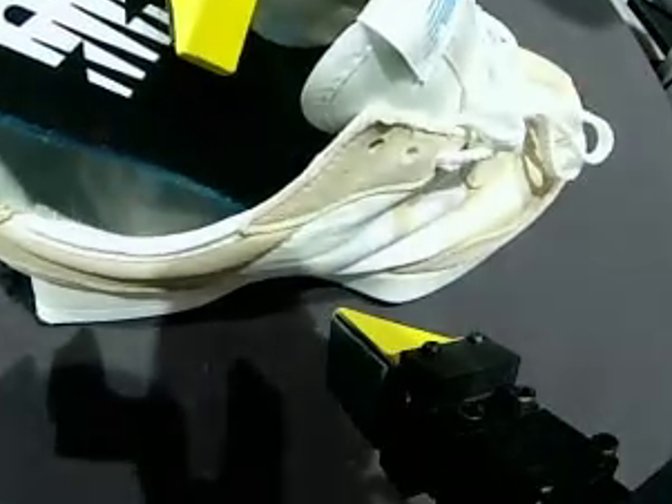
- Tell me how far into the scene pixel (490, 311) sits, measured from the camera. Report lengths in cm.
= 23.6
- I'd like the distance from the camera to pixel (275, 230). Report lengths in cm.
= 12.1
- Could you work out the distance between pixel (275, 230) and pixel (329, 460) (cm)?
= 12.6
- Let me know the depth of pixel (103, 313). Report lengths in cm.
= 17.3
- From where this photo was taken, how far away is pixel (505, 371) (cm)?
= 8.1
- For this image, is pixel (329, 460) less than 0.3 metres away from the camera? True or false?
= true
